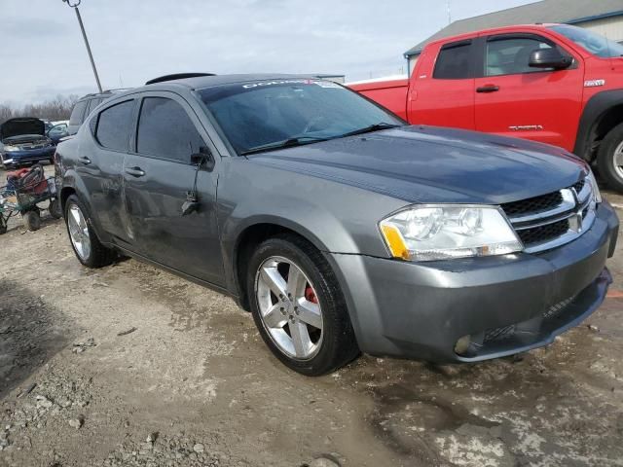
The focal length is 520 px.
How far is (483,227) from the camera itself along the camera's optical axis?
2152mm

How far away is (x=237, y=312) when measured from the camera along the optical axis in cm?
373

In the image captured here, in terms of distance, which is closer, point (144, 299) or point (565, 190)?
point (565, 190)

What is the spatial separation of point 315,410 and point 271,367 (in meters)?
0.51

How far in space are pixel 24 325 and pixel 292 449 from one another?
8.86ft

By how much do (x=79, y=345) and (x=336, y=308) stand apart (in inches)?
78.9

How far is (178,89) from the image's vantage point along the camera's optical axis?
3.45 m

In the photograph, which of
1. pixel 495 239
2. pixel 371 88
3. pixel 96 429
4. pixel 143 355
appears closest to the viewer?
pixel 495 239

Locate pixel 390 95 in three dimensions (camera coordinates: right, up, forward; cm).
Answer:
(99, 172, 653)

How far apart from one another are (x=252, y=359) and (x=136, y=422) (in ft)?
2.41

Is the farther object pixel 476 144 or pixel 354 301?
pixel 476 144

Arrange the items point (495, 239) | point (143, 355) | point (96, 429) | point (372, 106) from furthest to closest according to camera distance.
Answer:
point (372, 106), point (143, 355), point (96, 429), point (495, 239)

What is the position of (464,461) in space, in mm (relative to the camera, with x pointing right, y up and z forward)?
(596, -887, 2031)

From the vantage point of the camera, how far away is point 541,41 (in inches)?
217

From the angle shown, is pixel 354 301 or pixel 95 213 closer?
pixel 354 301

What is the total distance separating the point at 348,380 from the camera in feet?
8.85

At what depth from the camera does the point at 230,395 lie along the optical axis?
2688 mm

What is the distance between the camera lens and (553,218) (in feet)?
7.63

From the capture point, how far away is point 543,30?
18.1ft

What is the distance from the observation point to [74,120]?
41.0 feet

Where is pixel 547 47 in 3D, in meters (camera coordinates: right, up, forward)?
(2.44, 1.93, 5.41)

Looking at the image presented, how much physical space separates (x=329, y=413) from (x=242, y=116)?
181cm

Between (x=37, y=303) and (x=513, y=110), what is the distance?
4.96m
